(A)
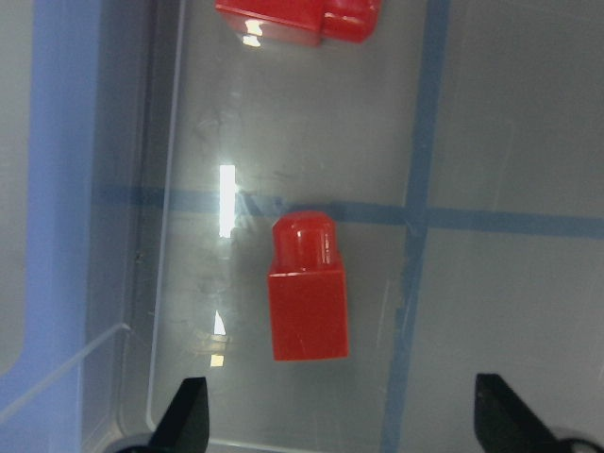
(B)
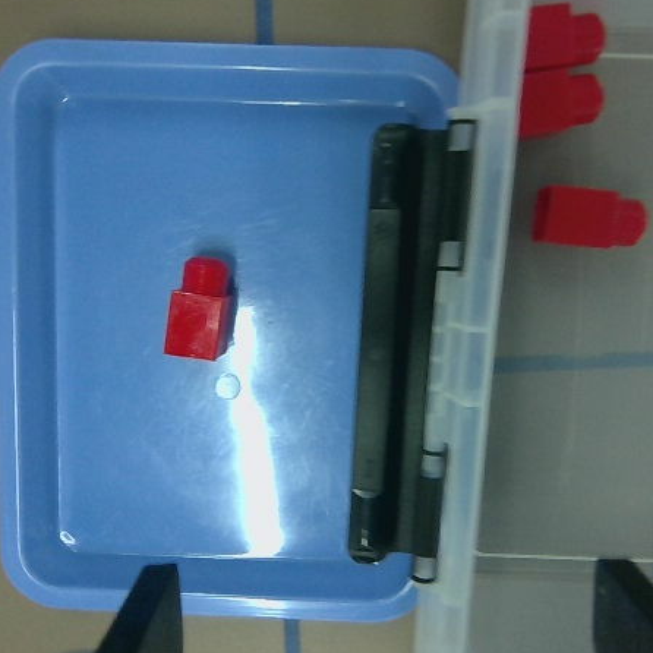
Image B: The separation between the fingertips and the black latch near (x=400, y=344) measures 11.9 cm.
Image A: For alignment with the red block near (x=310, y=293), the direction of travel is left.
